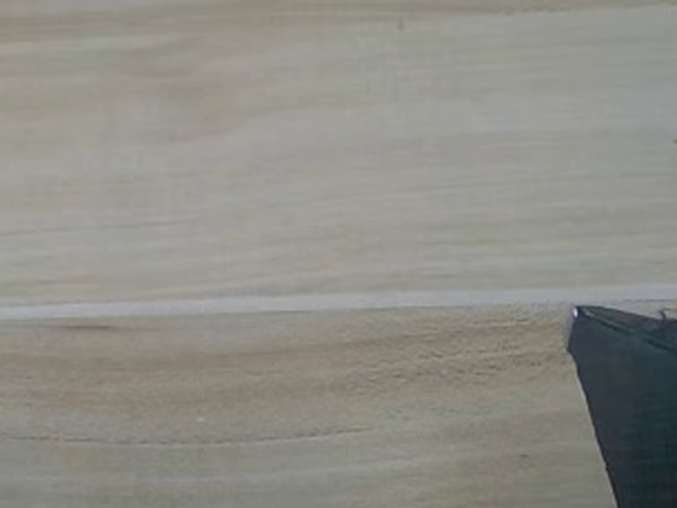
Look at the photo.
depth of the surface at x=571, y=5 = 189 mm
foreground pick, the surface at x=369, y=58 vs the surface at x=103, y=271 = the surface at x=103, y=271
which farther the surface at x=409, y=293 vs the surface at x=211, y=103 = the surface at x=211, y=103
the surface at x=302, y=169 camera range = 165 mm
